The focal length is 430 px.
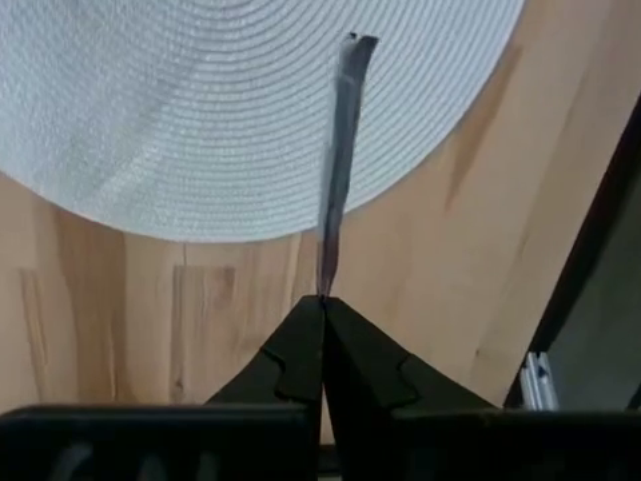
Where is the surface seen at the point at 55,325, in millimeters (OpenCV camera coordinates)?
(-189, 60, 293)

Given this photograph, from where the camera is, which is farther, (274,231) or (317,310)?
(274,231)

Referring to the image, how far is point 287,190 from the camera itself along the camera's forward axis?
289mm

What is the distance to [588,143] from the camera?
1.076 ft

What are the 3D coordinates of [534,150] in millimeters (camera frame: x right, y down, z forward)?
(153, -64, 320)

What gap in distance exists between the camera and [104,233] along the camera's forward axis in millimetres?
273

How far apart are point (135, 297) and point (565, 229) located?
33.5 cm

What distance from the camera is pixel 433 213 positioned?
323 mm

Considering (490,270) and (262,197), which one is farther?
(490,270)

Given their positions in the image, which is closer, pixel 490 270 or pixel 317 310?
pixel 317 310

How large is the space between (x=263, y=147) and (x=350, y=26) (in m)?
0.088

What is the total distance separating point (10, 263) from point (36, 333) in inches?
2.24

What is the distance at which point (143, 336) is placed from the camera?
0.313 metres

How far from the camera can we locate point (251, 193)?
285 mm

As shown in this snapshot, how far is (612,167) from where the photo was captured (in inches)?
13.37

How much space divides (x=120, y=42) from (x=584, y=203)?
0.346 meters

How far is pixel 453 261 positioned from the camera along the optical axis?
346mm

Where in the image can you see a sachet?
(335,147)
